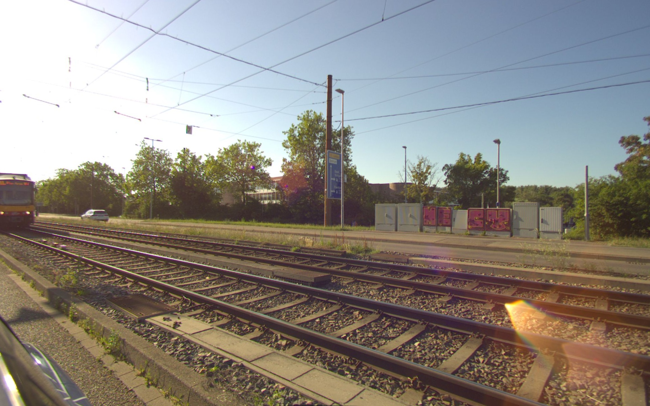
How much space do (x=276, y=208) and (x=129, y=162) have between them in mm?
35150

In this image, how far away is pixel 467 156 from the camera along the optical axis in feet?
110

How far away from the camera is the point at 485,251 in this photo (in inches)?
475

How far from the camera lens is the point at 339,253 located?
10.3 metres

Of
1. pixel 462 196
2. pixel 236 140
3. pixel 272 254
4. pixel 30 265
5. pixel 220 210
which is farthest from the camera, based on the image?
pixel 220 210

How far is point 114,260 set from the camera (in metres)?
9.95

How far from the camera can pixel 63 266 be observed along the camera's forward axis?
28.2 ft

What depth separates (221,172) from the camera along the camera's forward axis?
1807 inches

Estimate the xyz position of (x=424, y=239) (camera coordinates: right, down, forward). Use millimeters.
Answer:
(4713, 1667, 15318)

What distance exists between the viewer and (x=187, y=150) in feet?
182

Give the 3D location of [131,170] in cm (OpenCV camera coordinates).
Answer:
(-3443, -559, 6175)

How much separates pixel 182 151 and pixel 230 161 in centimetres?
1229

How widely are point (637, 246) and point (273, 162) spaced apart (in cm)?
4444

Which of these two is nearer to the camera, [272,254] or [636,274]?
[636,274]

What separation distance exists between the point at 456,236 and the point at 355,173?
97.5 ft

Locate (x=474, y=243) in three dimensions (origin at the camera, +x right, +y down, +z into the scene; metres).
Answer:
(6.34, 1.64, 13.90)

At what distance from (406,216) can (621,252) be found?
10287 millimetres

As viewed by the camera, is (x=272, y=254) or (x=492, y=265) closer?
(x=492, y=265)

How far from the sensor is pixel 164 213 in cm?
6089

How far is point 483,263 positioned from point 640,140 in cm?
3043

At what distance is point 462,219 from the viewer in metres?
17.8

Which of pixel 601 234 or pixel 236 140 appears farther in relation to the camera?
pixel 236 140

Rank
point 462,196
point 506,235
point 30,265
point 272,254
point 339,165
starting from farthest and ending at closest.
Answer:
point 462,196 > point 339,165 > point 506,235 > point 272,254 > point 30,265
